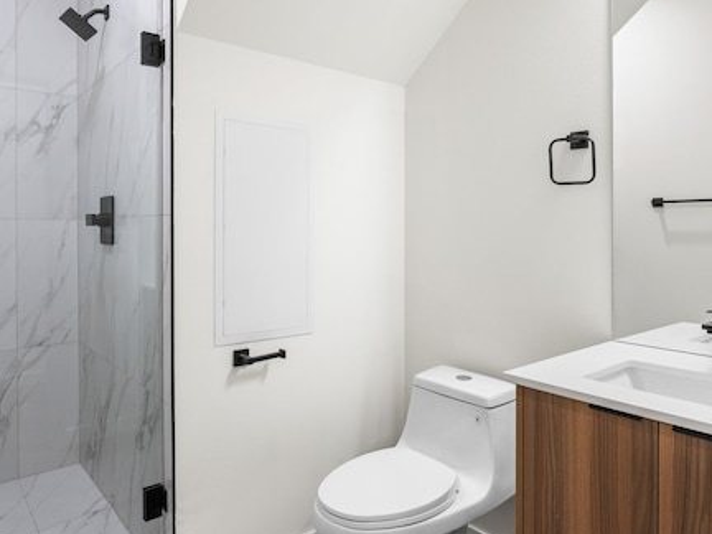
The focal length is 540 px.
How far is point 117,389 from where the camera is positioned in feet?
6.44

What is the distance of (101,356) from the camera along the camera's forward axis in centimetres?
197

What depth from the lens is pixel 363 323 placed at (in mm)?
2293

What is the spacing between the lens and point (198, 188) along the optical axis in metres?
1.76

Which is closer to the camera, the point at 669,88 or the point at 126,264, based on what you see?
the point at 669,88

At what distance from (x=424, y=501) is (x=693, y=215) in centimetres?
112

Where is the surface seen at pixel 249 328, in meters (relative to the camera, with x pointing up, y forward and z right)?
(-0.22, 1.92, -0.38)

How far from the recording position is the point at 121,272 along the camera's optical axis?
1915 millimetres

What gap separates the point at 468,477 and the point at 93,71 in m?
1.91

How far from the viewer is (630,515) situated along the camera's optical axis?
1.20 meters

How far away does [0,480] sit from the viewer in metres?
1.88

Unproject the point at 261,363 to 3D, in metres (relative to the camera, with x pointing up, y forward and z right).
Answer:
(-0.34, 1.97, -0.35)

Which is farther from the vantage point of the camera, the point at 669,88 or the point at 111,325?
the point at 111,325

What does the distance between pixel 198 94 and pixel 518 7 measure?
1.18 meters

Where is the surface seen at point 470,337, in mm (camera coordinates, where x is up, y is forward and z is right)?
(-268, 2164, 445)

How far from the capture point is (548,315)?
191 centimetres

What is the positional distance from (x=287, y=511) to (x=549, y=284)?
1.27m

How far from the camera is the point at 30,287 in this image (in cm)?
188

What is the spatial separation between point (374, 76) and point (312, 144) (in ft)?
1.44

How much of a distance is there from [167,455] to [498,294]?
1.29 m
